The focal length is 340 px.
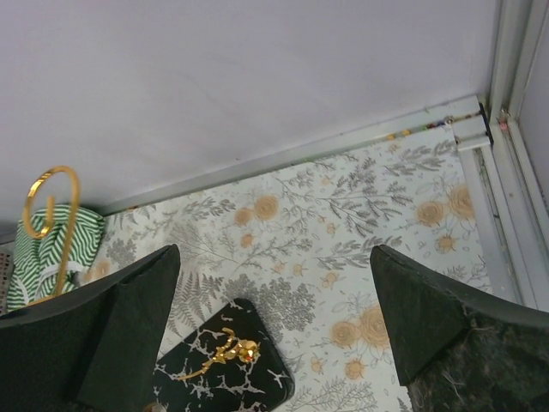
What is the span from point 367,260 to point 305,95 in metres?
0.210

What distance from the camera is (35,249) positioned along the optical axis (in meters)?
0.706

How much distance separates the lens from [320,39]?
32.3 cm

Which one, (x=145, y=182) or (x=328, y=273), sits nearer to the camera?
(x=328, y=273)

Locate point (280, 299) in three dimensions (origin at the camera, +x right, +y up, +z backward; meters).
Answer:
(0.003, -0.117, -0.441)

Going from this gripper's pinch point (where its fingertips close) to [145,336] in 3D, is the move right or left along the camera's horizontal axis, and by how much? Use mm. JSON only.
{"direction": "left", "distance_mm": 43}

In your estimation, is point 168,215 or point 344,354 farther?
point 168,215

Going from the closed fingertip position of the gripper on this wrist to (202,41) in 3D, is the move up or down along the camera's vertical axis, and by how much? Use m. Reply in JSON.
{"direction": "up", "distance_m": 0.179}

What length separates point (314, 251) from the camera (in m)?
0.437

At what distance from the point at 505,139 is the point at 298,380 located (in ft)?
1.228

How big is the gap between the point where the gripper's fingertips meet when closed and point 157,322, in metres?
0.056

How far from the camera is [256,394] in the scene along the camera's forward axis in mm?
398

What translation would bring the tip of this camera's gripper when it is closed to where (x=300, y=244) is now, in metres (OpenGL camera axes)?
(0.031, -0.027, -0.300)

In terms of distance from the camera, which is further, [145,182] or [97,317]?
[145,182]

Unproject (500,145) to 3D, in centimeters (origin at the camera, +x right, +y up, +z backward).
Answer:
(25.9, 7.5, -38.6)

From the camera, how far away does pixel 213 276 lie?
50.1 centimetres

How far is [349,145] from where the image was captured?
461 mm

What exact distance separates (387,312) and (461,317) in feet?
0.180

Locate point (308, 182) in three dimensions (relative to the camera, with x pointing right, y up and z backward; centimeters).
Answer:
(4.3, 3.8, -47.1)

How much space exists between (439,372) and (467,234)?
0.318m

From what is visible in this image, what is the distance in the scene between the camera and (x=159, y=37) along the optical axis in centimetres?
31.0

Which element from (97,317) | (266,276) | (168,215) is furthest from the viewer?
(168,215)

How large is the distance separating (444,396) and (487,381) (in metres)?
0.022

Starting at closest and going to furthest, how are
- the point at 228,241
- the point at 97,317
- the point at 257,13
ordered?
the point at 97,317
the point at 257,13
the point at 228,241

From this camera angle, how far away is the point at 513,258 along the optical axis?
1.109ft

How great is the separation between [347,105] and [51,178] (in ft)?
1.632

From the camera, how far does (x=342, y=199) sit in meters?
0.440
